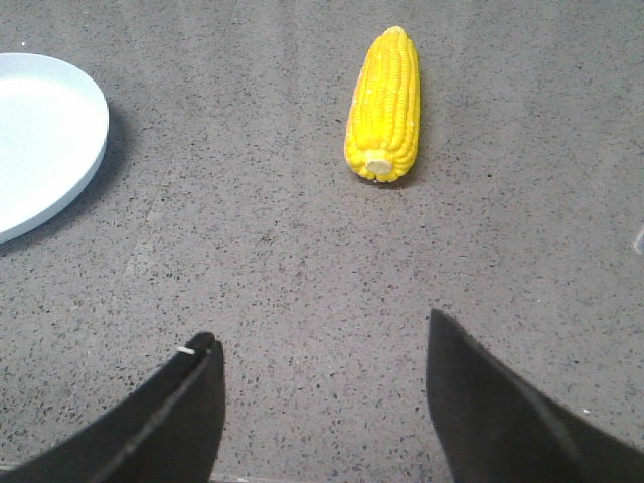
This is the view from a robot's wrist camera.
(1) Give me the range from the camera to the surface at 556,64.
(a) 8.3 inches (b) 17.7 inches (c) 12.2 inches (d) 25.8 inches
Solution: b
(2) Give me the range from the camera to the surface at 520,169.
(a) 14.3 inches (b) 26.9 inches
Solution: a
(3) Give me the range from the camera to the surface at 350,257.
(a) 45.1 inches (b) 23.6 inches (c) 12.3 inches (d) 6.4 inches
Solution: c
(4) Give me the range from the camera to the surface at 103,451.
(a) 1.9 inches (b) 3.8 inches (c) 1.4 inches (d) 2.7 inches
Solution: d
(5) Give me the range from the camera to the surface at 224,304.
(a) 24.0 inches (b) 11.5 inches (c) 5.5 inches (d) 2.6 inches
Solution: b
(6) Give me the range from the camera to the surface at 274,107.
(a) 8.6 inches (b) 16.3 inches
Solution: b
